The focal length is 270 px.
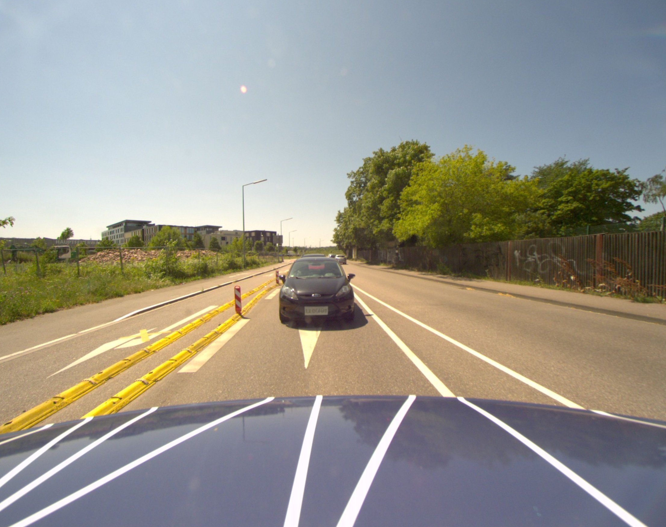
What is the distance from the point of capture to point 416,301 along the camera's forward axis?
9.77m

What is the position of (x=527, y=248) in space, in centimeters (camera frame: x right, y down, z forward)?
(874, -71, 1285)

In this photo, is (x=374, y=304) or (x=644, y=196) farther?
(x=644, y=196)

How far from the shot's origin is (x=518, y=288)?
12599 millimetres

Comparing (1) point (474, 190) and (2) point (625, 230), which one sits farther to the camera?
(2) point (625, 230)

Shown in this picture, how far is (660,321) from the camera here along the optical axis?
6787 mm

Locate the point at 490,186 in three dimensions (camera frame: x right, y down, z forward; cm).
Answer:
(1010, -501, 1823)

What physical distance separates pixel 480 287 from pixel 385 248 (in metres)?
19.2

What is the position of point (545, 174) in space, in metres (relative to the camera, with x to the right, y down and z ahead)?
(42.13, -17.77, 56.51)

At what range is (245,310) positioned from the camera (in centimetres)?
791

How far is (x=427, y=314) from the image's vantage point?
25.0 feet

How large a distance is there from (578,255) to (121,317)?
50.3ft

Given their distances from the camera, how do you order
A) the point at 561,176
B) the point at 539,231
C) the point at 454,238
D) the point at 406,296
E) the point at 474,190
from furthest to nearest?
the point at 561,176, the point at 539,231, the point at 454,238, the point at 474,190, the point at 406,296

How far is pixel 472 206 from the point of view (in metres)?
17.2

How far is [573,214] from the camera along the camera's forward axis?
51.8m

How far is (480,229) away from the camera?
16011mm

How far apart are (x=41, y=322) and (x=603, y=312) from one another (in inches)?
580

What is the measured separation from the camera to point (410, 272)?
22.3 m

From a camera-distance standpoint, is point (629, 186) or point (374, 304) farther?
point (629, 186)

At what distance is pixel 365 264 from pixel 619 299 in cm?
2771

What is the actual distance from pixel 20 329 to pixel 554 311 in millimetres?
14033

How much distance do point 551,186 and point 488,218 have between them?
5171 centimetres

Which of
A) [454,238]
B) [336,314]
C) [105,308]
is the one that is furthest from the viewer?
[454,238]
